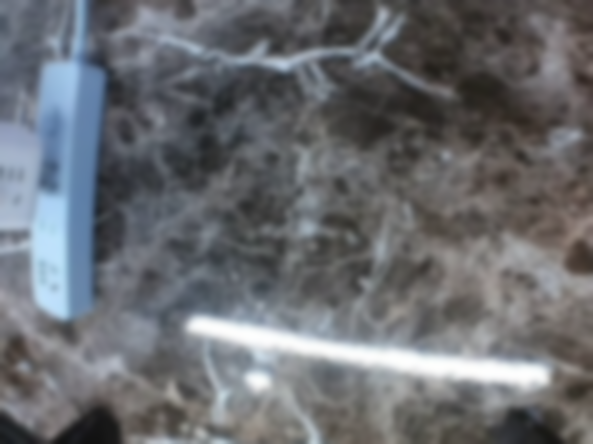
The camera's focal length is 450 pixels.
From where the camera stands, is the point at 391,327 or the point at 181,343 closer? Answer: The point at 391,327.
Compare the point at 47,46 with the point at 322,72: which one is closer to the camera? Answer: The point at 322,72.
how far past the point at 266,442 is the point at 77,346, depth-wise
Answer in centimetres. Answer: 6.1 cm.
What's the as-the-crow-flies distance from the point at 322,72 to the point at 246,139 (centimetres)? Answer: 5.3 cm.
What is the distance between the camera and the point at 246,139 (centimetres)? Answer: 23.1 cm.
